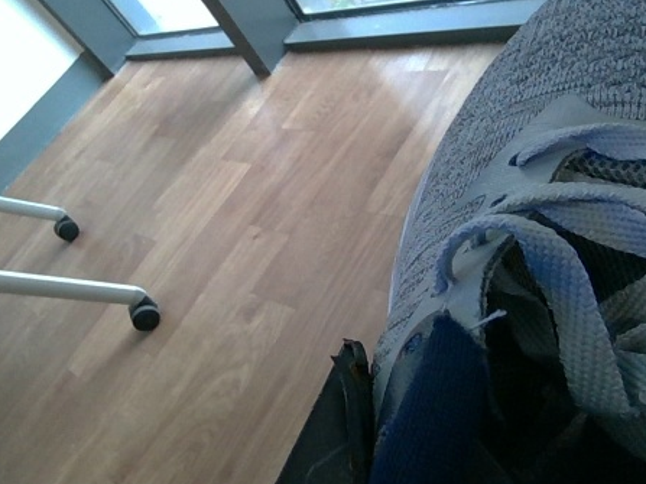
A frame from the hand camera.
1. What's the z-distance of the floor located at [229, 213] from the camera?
112.1 cm
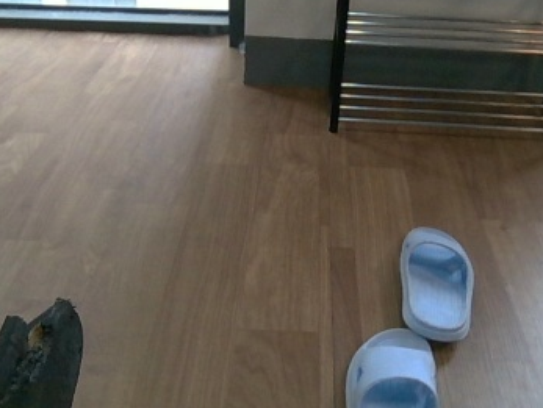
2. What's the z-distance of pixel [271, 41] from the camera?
135.2 cm
